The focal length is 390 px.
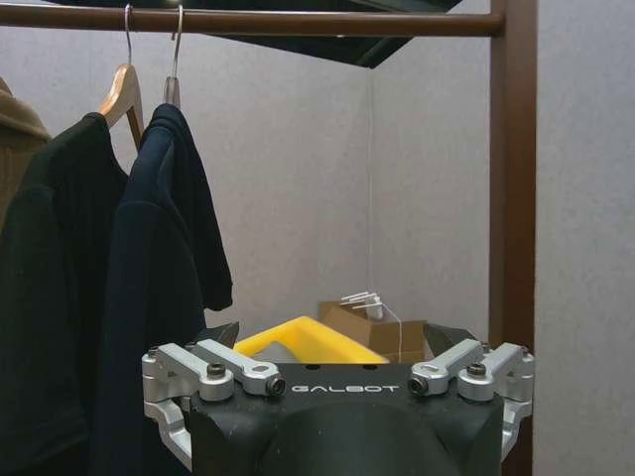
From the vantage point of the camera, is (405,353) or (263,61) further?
(263,61)

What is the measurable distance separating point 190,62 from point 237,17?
1745 millimetres

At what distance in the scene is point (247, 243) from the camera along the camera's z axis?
6.881 feet

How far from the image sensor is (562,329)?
1005 millimetres

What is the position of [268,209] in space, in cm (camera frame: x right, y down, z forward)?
(-24.7, -16.9, 213.2)

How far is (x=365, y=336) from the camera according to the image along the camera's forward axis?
1425 millimetres

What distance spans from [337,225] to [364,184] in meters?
0.300

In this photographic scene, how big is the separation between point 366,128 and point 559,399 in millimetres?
1741

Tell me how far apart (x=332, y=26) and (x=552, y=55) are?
2.871 feet

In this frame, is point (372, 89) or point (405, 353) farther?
point (372, 89)

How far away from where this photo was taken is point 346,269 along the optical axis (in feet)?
7.523

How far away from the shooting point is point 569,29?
39.54 inches

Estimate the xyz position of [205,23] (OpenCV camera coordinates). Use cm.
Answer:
(-12.6, -25.4, 45.1)

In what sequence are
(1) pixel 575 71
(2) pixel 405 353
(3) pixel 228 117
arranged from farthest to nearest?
(3) pixel 228 117
(2) pixel 405 353
(1) pixel 575 71

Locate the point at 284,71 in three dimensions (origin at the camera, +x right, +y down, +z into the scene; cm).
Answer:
(-16.3, -93.4, 214.5)

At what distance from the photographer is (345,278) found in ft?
7.511

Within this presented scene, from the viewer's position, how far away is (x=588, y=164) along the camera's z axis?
96.4cm

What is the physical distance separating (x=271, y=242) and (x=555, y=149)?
143.8 centimetres

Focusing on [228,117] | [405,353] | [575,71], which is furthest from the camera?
[228,117]

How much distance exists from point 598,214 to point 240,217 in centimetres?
157.5

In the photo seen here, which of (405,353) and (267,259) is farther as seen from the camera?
(267,259)

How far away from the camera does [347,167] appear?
2290mm

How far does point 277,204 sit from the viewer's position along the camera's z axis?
84.53 inches
